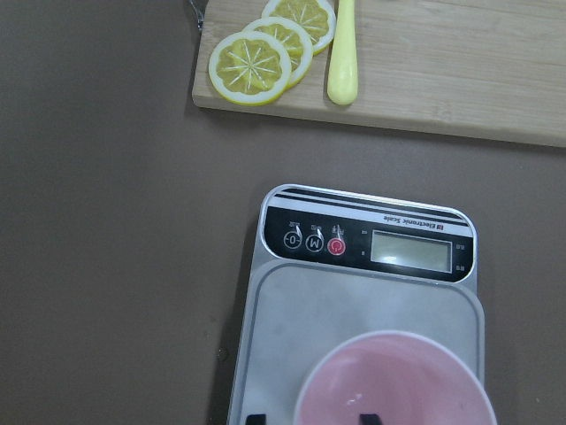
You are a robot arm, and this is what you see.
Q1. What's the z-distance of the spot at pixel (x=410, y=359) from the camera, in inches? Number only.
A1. 8.2

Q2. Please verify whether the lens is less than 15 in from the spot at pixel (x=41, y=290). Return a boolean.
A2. True

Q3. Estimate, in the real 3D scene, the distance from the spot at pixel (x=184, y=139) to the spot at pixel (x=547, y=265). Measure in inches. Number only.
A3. 11.0

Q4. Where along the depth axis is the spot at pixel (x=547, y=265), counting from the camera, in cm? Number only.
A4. 29.8

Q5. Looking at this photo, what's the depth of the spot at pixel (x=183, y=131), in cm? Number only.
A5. 30.4

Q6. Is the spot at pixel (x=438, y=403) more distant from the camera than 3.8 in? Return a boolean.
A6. True

